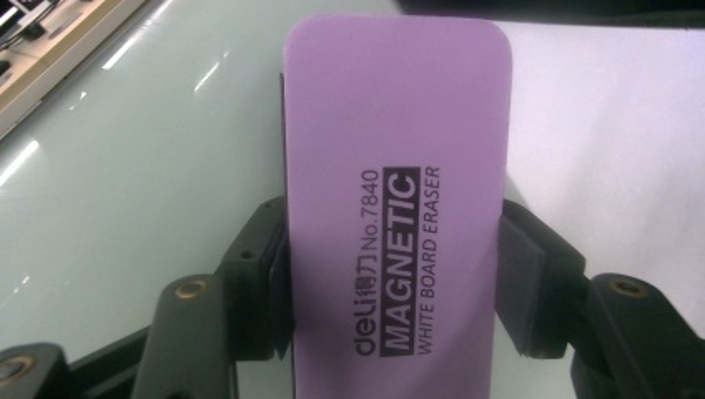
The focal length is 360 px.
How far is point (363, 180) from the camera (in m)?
0.081
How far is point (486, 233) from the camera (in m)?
0.085
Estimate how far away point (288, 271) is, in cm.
8.3
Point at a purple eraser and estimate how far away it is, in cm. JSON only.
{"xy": [398, 80], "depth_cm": 7.8}
